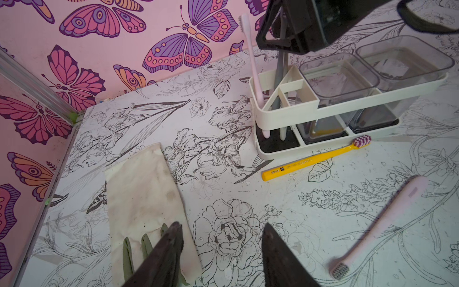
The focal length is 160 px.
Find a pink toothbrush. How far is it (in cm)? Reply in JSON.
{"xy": [259, 93], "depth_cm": 22.6}
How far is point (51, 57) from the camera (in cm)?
42.5
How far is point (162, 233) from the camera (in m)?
0.244
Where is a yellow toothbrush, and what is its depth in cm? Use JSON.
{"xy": [362, 140], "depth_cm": 25.5}
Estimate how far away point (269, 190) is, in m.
0.260
